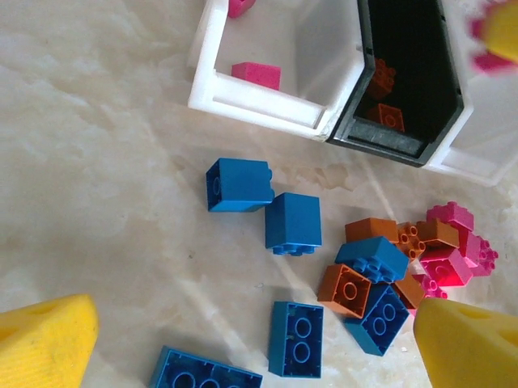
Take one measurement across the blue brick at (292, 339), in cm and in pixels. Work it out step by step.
Actual size ≈ 3.7 cm
Edges: (269, 338), (321, 341)
Size in pixels = sqrt((321 - 269)^2 + (341 - 338)^2) = 52 px
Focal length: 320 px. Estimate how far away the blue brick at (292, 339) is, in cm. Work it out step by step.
Distance from the camera = focal length * actual size / size in pixels = 320 * 3.7 / 52 = 22.8 cm
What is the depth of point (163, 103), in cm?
24.9
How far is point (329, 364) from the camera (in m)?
0.25
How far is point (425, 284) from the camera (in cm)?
28.9
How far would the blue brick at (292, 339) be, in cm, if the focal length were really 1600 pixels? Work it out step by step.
Distance from the camera = focal length * actual size / size in pixels = 1600 * 3.7 / 52 = 113.8 cm
